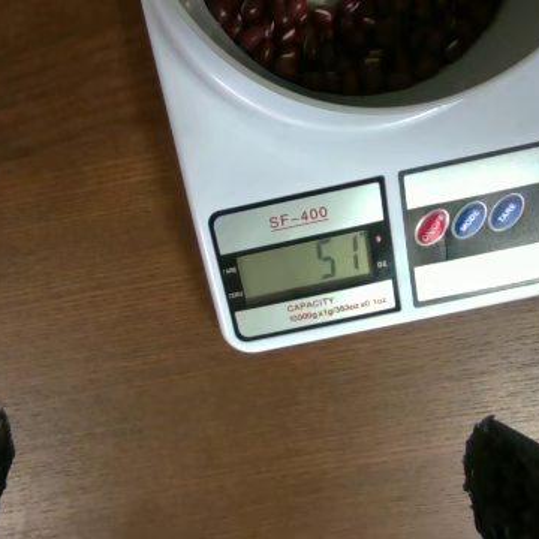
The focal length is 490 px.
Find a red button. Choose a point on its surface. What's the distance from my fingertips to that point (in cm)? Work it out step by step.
Where the fingertips would meet: at (243, 442), depth ≈ 9.5 cm
Red button: at (434, 223), depth ≈ 18.8 cm
Ahead = object depth − fingertip depth = 18.8 − 9.5 = 9.3 cm
Right of the fingertips ≈ 7.3 cm
Down from the fingertips ≈ -5.2 cm
Total distance = √(ahead² + right² + down²) = √(9.3² + 7.3² + (-5.2)²) = 12.9 cm
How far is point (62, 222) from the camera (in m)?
0.21
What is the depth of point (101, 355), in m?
0.22
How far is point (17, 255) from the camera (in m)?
0.21
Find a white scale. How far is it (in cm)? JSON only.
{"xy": [388, 216], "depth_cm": 18.8}
